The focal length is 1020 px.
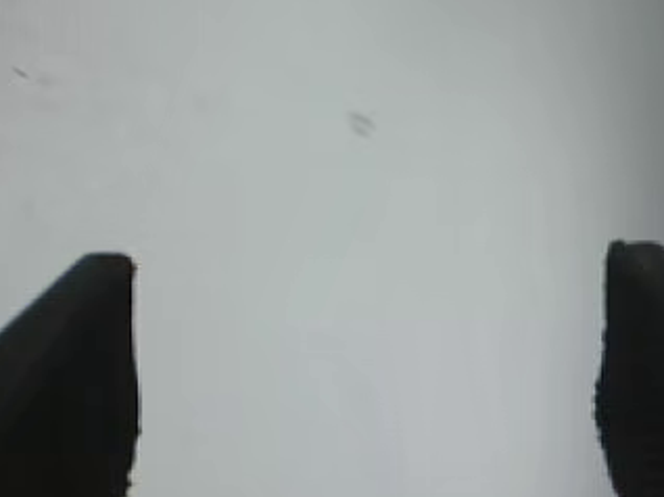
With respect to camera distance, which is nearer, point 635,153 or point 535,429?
point 635,153

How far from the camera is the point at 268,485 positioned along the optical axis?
41.0 cm

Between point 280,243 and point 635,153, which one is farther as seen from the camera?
point 280,243

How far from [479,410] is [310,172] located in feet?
0.352

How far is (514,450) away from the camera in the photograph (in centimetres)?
38.6

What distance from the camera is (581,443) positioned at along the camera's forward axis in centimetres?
38.0

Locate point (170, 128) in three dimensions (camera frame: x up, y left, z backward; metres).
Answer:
(0.045, 0.061, -0.386)

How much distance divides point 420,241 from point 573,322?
62mm

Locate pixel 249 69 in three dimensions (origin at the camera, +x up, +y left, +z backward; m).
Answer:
(0.066, 0.031, -0.375)

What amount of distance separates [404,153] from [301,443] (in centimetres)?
11.8

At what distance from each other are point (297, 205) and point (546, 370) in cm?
10.9

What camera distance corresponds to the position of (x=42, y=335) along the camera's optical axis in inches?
3.90

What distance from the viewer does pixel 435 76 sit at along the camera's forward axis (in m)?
0.361

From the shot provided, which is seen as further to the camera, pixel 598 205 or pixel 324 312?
pixel 324 312

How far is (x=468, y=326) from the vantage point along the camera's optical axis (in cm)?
38.0

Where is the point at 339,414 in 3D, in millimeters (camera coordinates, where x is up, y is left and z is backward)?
(-62, -3, -397)

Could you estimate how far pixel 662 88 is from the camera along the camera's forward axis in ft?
1.137

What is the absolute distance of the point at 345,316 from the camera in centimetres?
38.8

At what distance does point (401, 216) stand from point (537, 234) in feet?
0.162

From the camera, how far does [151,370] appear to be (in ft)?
1.344

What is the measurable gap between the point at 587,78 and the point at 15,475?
11.68 inches
